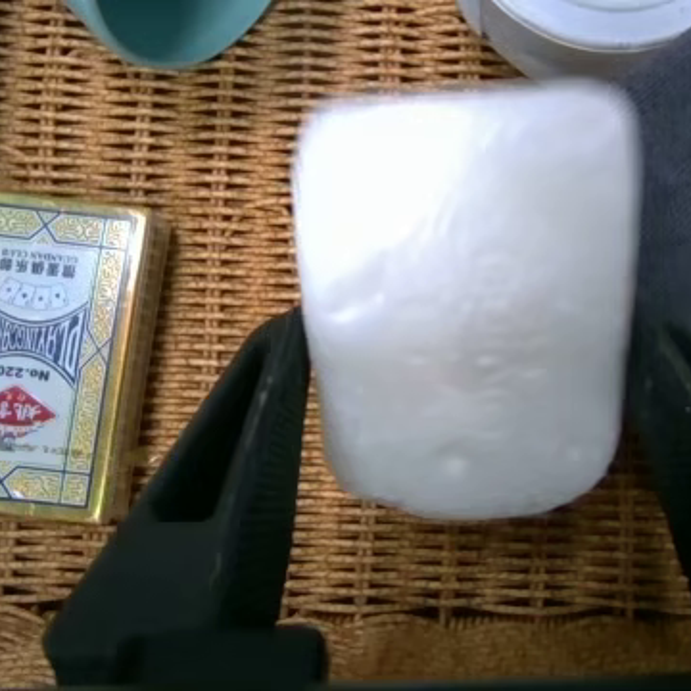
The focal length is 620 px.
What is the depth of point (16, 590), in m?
0.197
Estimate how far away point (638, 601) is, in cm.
20.6
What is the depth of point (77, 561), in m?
0.198
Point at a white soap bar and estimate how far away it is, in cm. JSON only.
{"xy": [465, 190], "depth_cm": 9.2}
